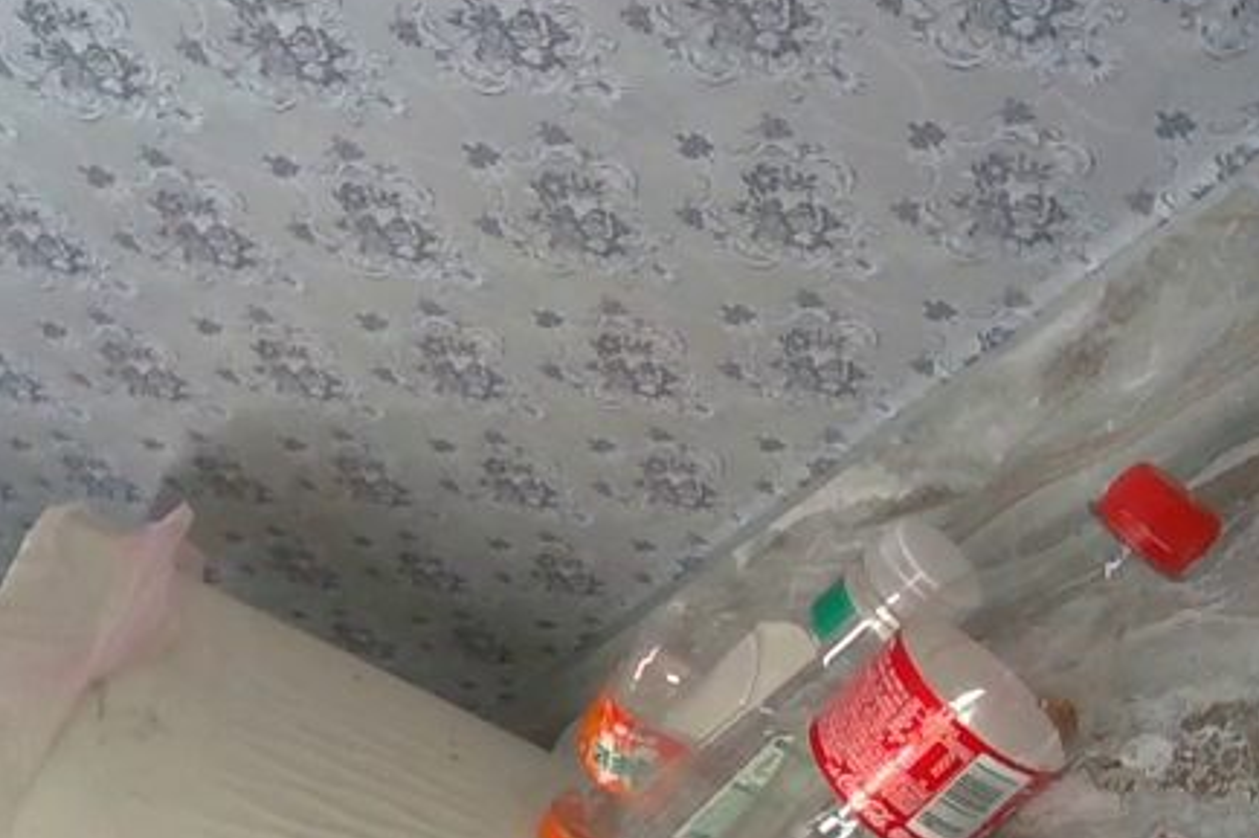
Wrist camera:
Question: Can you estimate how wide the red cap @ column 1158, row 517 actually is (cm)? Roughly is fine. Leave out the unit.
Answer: 3

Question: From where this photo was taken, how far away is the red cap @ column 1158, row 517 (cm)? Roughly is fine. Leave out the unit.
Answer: 30

